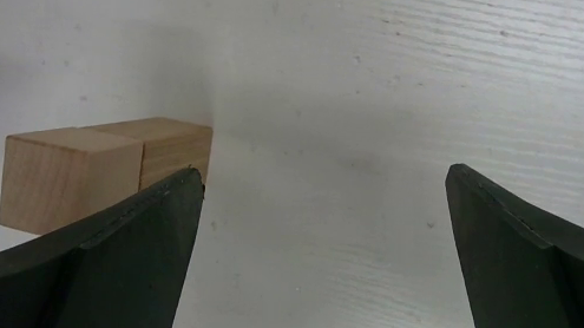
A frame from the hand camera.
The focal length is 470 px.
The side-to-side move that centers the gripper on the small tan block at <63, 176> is 7.9 cm to the left.
